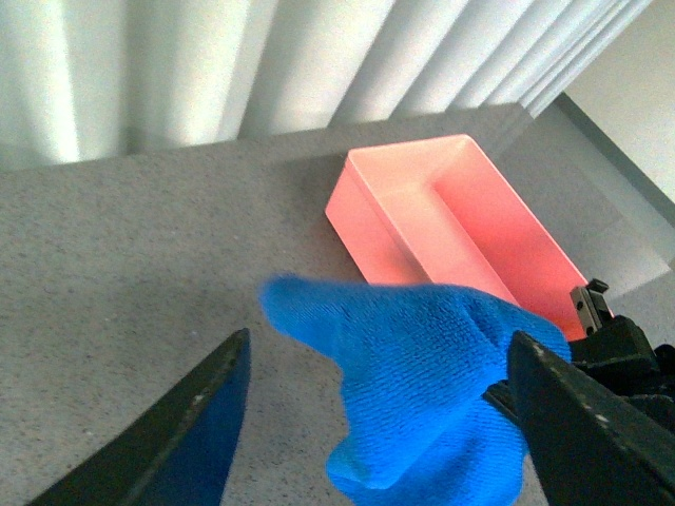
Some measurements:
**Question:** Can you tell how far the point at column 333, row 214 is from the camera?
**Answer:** Close to 54.7cm.

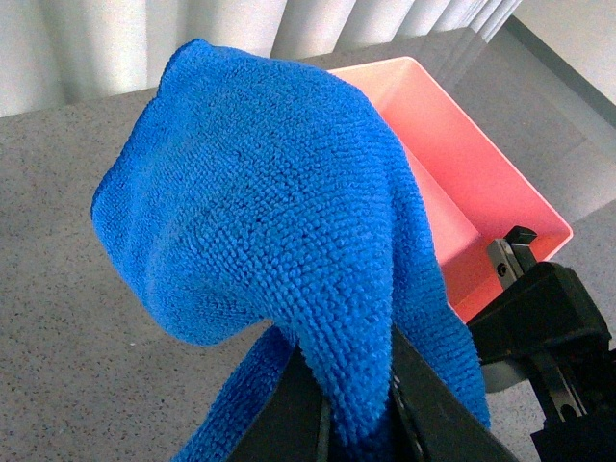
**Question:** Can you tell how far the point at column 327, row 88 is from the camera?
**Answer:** Close to 11.4cm.

